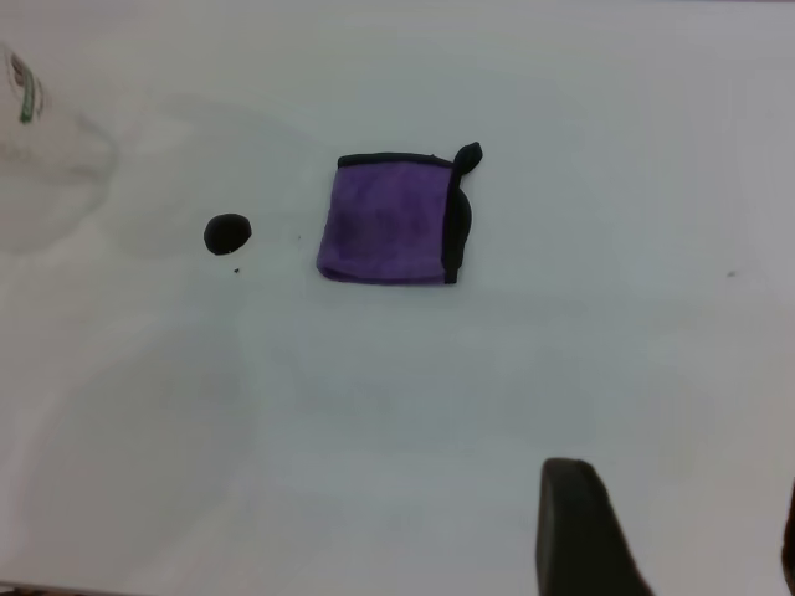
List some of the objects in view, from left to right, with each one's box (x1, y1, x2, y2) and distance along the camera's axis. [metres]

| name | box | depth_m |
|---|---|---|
| black round object | [204, 214, 252, 255] | 0.611 |
| purple folded cloth | [317, 143, 483, 286] | 0.597 |

